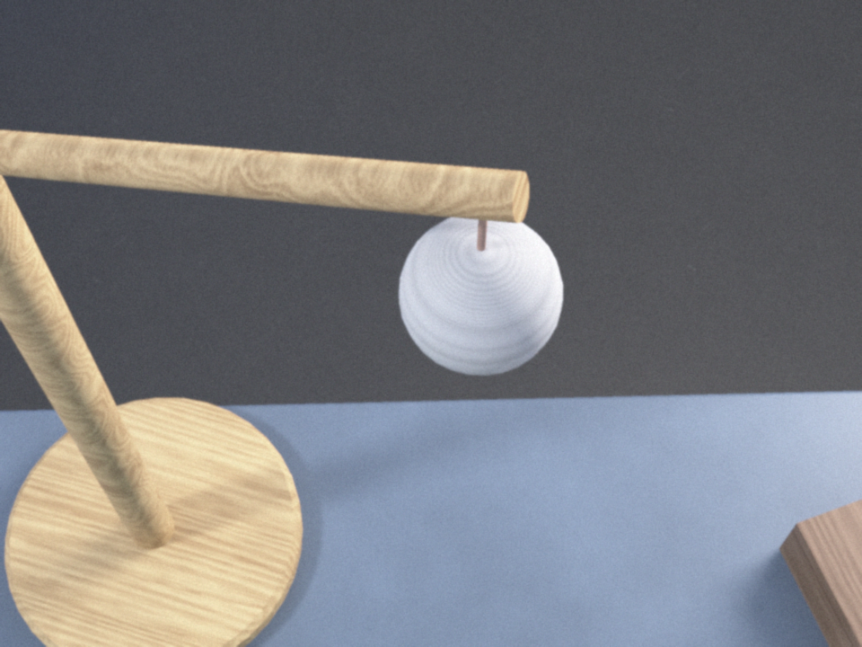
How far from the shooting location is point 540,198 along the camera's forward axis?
165.6cm

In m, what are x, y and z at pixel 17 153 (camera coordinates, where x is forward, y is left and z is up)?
(0.325, 0.101, 0.042)

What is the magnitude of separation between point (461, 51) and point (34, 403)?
28.21 inches

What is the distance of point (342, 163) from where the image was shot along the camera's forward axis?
295 millimetres

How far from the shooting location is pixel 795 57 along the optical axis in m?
1.762

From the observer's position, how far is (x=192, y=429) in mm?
615

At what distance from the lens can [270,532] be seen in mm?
591

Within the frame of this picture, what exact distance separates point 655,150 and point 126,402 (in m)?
0.728

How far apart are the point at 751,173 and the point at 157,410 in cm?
120.2

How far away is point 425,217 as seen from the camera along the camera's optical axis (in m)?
1.642

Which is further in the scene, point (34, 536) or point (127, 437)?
point (34, 536)

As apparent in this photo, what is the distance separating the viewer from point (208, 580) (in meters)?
0.581

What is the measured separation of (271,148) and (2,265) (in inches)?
52.64

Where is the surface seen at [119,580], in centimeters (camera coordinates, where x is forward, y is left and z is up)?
(58.1, 13.6, -11.2)

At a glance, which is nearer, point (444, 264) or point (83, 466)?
point (444, 264)

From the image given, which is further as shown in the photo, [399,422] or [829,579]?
[399,422]

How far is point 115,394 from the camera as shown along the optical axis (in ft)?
5.011

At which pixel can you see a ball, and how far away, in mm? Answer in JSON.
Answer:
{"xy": [480, 296], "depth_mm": 304}
